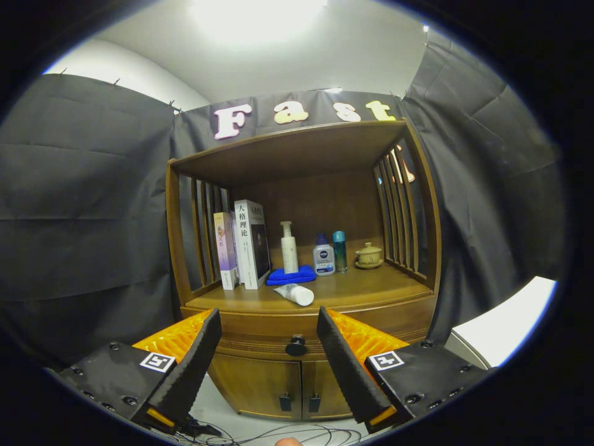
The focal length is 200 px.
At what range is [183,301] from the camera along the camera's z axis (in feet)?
1.24

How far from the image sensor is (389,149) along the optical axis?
471 millimetres

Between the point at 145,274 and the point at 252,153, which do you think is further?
the point at 145,274

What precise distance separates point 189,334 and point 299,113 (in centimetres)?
149.2

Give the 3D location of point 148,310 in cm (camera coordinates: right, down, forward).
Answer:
(-68.0, 46.8, 66.8)

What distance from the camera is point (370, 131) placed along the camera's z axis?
0.38m

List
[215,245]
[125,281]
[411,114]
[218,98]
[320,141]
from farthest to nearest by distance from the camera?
1. [218,98]
2. [411,114]
3. [125,281]
4. [215,245]
5. [320,141]

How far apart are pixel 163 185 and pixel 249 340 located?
1.04 metres

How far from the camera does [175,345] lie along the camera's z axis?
7.6 cm

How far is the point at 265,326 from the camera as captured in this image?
1.113 feet

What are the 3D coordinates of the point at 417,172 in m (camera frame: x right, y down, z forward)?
(0.242, -0.115, 0.341)

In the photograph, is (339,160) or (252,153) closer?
(252,153)

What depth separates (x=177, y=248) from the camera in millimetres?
401

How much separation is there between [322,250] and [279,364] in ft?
1.19

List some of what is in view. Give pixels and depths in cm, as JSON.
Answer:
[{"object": "pump bottle", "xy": [289, 247], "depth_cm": 59.0}, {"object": "dark round knob", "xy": [295, 345], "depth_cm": 30.3}, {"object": "lidded cup", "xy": [369, 256], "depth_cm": 56.3}, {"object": "white tube", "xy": [295, 293], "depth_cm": 35.9}, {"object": "brown wooden cabinet", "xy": [304, 186], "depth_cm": 70.0}, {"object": "countertop", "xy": [367, 287], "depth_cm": 41.6}]

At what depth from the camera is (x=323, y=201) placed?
68.8 cm

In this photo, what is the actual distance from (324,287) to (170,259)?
30.97 inches

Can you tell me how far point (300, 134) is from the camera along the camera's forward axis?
37.6 centimetres
